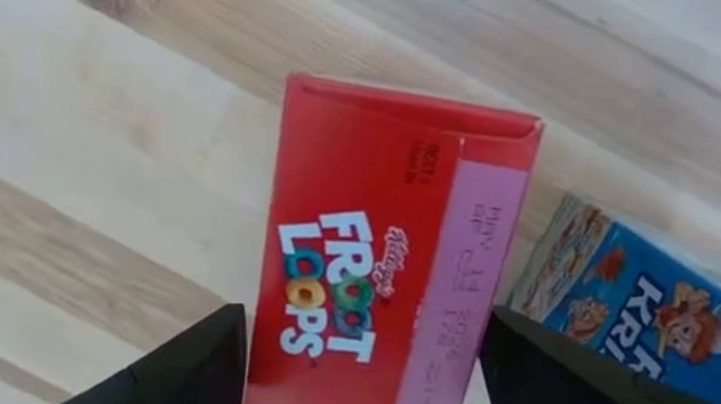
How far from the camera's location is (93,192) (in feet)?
0.72

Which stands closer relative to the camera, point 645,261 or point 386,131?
point 386,131

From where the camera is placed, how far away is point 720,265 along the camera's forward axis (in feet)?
0.69

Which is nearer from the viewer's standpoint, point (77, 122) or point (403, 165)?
point (403, 165)

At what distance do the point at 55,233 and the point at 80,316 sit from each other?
43 millimetres

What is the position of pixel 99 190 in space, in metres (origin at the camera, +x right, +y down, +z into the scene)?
(-0.116, -0.005, 0.220)

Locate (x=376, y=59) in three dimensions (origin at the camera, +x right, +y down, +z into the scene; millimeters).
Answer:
(6, -53, 200)

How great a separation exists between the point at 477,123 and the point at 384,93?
0.02m

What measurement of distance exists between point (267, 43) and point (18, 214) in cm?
14.2

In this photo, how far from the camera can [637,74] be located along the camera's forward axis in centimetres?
19.6

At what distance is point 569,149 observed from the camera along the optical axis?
0.667 ft

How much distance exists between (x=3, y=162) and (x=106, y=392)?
0.21 meters

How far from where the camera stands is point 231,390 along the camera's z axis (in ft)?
0.29

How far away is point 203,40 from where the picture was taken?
20.2 cm

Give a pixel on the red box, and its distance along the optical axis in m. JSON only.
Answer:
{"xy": [384, 269], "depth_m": 0.093}

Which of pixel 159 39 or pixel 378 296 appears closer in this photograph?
pixel 378 296

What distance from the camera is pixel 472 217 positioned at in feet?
0.29

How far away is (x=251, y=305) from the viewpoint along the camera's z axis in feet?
0.75
